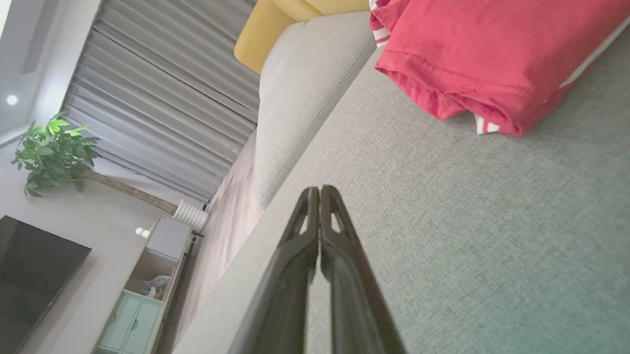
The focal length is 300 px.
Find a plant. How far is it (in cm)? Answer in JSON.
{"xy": [55, 153], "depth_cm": 268.5}
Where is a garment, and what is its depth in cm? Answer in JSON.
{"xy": [509, 21], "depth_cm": 15.4}
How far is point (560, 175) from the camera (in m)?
0.14
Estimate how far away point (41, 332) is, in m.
1.84
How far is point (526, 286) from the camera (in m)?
0.13
